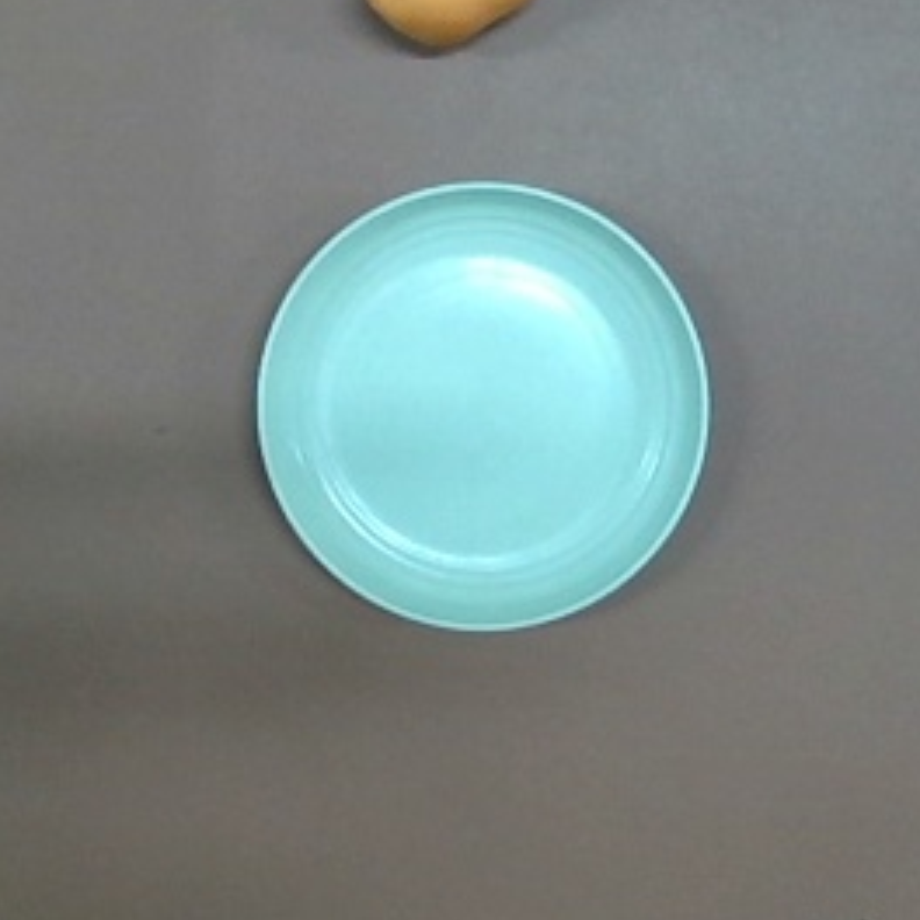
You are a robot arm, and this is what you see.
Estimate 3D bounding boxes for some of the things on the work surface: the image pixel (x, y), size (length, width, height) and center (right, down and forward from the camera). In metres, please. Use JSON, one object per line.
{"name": "turquoise plate", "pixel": [482, 405], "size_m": [0.192, 0.192, 0.019], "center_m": [0.011, -0.023, 0.601]}

